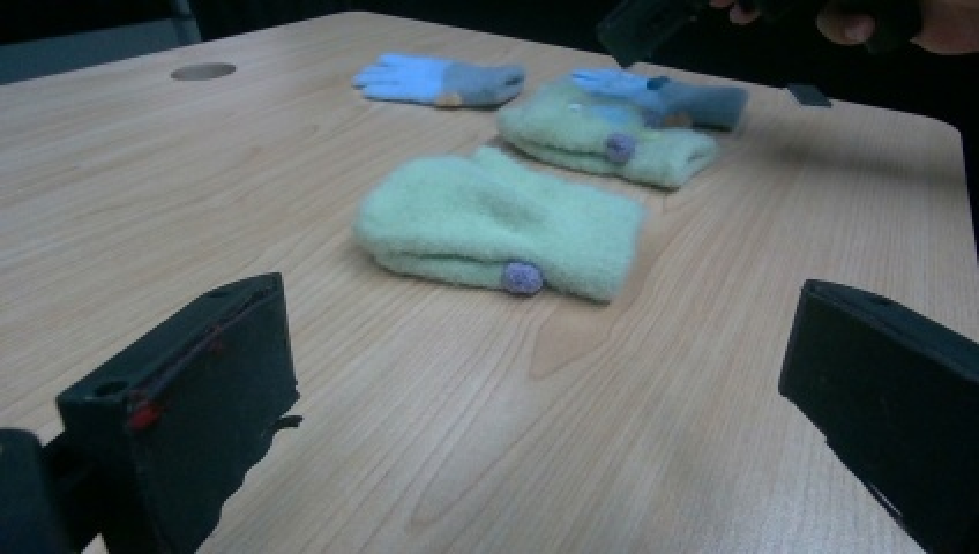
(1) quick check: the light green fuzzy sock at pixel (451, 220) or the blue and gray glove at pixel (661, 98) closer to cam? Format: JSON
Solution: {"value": "light green fuzzy sock"}
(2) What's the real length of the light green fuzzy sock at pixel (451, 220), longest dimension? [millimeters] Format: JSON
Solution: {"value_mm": 111}
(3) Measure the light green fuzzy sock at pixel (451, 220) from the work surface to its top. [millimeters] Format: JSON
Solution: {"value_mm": 27}
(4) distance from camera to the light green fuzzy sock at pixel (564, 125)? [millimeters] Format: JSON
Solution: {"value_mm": 279}
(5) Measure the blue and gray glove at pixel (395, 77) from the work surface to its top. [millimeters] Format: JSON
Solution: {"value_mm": 18}
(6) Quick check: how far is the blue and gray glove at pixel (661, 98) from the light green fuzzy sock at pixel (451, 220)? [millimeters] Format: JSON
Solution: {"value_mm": 219}
